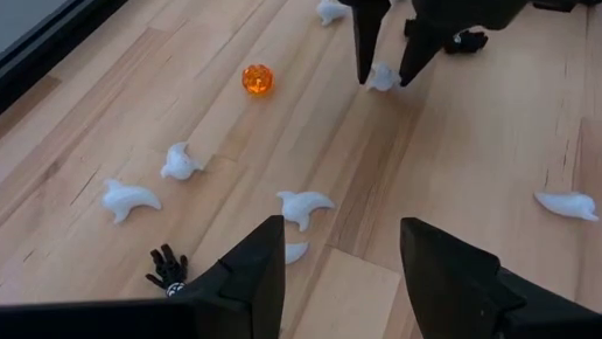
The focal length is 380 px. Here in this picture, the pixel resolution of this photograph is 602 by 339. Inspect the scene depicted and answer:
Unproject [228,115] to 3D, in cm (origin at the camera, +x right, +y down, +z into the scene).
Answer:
(-5.1, -3.8, 27.2)

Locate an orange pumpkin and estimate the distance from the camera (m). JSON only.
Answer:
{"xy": [257, 78], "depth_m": 0.279}

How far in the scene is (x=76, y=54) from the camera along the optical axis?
0.310 meters

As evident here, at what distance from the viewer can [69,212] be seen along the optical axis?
0.773 feet

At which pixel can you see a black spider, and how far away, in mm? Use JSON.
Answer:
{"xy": [166, 268], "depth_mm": 212}

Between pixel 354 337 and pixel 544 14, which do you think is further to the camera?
pixel 544 14

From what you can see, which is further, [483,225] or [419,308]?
[483,225]

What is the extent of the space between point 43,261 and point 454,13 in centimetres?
25.1

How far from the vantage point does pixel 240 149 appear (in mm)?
256

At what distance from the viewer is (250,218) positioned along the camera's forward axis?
0.230 m

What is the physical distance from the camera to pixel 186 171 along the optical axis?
0.795 feet

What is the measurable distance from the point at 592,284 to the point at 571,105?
13.7 centimetres

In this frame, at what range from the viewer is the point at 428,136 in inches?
10.15

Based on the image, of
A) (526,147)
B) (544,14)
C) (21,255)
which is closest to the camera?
(21,255)

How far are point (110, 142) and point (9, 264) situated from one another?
9.0cm

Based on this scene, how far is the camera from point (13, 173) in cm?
25.2

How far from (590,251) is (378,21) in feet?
0.612

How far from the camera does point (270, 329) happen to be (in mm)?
80

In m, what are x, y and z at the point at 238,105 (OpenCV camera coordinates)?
(-0.045, -0.046, 0.277)
